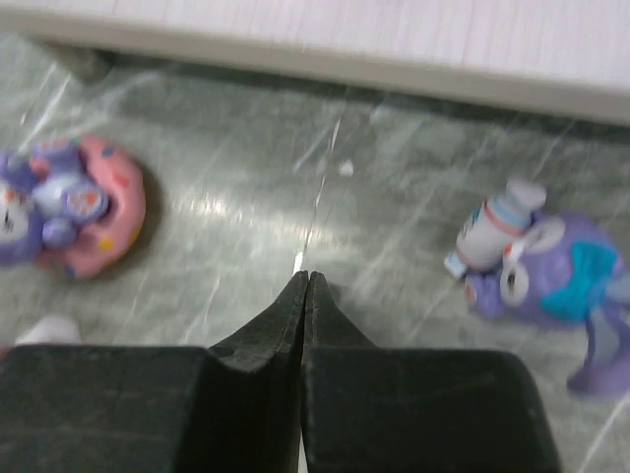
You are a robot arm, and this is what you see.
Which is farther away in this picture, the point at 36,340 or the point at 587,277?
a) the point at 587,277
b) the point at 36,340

b

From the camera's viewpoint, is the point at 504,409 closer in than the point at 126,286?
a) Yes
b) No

a

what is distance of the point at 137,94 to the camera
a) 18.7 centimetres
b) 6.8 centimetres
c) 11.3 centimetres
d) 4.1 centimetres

a

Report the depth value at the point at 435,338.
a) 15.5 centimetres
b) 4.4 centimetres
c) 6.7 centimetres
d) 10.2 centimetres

a

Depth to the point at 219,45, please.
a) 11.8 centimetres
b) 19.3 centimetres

a

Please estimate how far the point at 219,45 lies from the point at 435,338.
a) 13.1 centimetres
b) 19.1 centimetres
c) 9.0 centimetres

a

